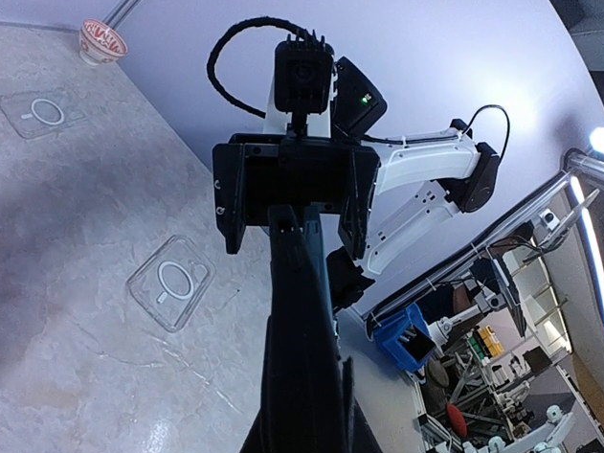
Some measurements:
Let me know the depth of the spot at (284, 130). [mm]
245
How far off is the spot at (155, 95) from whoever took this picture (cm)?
71.2
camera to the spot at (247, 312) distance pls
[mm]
488
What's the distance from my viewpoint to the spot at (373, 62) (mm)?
659
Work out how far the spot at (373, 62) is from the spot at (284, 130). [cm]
52.8
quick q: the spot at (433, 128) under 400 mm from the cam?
No.
